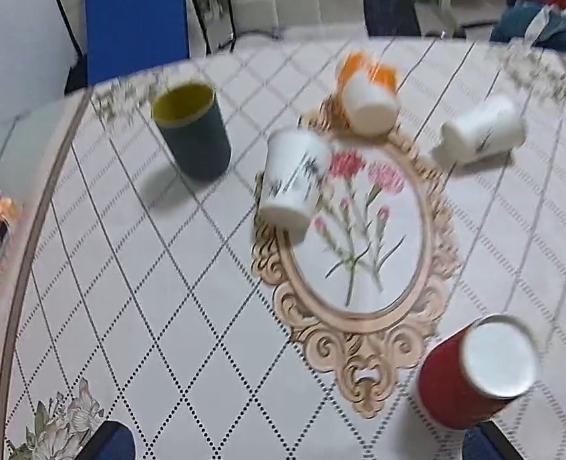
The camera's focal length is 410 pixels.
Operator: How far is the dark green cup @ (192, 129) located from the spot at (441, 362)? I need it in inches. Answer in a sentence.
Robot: The dark green cup @ (192, 129) and the spot at (441, 362) sit about 12.6 inches from each other.
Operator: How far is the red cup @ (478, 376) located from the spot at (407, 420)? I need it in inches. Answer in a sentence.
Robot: The red cup @ (478, 376) and the spot at (407, 420) sit about 4.4 inches from each other.
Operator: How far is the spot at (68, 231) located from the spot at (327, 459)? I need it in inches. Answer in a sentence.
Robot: The spot at (68, 231) and the spot at (327, 459) sit about 16.2 inches from each other.
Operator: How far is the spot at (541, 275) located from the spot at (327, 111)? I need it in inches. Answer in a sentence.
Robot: The spot at (541, 275) and the spot at (327, 111) sit about 13.0 inches from each other.
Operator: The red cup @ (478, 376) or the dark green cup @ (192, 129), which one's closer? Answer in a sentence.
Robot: In the depth comparison of the dark green cup @ (192, 129) and the red cup @ (478, 376), the closer one is the red cup.
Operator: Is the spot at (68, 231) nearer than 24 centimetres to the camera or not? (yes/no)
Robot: No
